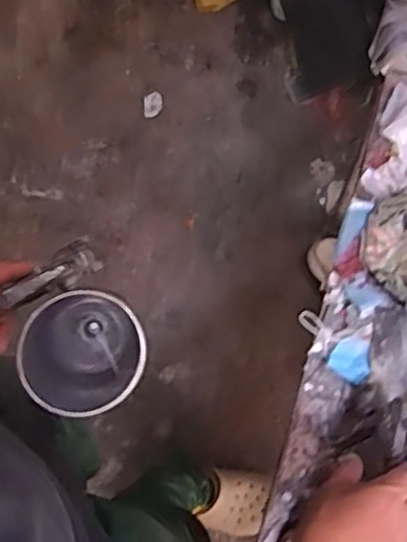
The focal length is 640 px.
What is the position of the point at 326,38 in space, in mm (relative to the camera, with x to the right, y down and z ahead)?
(318, -606, 1581)

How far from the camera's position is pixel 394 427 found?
651 millimetres

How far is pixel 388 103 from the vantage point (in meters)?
0.788

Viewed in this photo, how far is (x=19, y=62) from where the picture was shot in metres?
1.709

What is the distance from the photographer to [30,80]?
1.699 meters

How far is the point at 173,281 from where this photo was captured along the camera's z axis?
152.8 centimetres

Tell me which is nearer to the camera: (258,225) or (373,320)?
(373,320)

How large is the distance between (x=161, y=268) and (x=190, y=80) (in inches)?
19.69

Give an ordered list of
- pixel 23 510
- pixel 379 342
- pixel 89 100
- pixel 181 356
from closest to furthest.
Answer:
pixel 23 510
pixel 379 342
pixel 181 356
pixel 89 100

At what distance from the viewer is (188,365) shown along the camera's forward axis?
147.3 centimetres

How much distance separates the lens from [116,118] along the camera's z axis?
1.640 meters

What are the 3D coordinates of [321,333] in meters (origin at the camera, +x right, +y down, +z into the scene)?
(0.137, 0.071, 0.748)

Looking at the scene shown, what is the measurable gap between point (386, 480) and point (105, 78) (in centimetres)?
136.8

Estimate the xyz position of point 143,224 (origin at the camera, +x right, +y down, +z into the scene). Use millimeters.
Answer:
(-143, -116, 1573)

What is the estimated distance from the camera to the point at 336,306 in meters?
0.753

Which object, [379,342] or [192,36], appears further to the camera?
[192,36]

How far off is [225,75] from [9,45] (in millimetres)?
593

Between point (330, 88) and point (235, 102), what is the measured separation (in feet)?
0.822

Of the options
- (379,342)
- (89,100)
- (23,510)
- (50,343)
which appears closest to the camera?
(23,510)

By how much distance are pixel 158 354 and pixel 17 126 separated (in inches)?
27.90

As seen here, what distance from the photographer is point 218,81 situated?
163.5 cm

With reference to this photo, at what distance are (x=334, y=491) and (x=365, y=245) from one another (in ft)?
0.980
